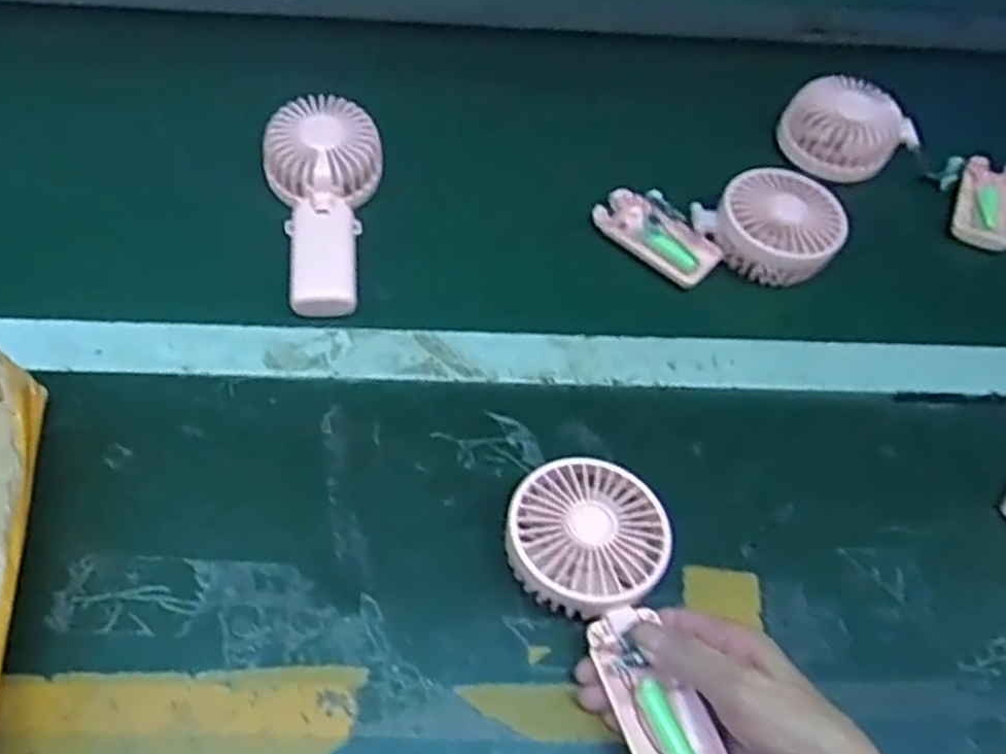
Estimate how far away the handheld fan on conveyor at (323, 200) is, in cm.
56.9
